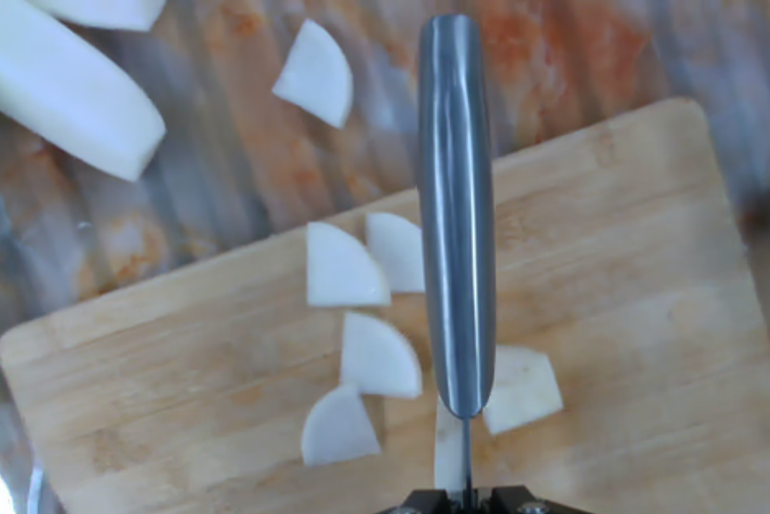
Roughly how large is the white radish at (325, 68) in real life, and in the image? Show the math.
Real span ≈ 3.1 cm
Endpoints: (306, 108), (337, 45)
Span in the image = √((337 - 306)² + (108 - 45)²) = 70 px
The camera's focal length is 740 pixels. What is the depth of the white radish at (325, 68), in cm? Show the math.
Distance = focal length × real span / span in the image = 740 × 3.1 / 70 = 32.8 cm
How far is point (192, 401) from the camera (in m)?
0.342
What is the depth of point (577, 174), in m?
0.322
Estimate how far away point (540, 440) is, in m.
0.337
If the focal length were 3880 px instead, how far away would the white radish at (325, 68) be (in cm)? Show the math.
Distance = focal length × real span / span in the image = 3880 × 3.1 / 70 = 171.8 cm
